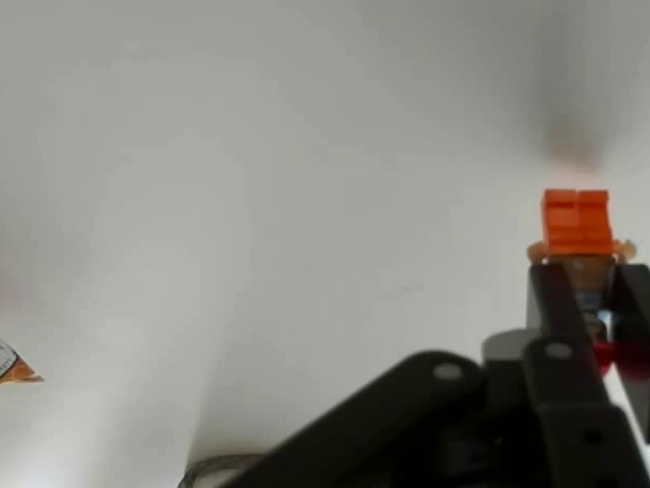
(1) how about the table near (x=191, y=107), is it farther than 30 centimeters from the camera
Solution: no
(2) depth from camera for the spot at (x=162, y=194)
Round it.
Solution: 24 centimeters
(3) What's the range from the camera to the spot at (x=246, y=65)? Round it.
Solution: 19 centimeters
(4) Is distance camera to the spot at (x=437, y=329) smaller than 60 centimeters?
Solution: yes
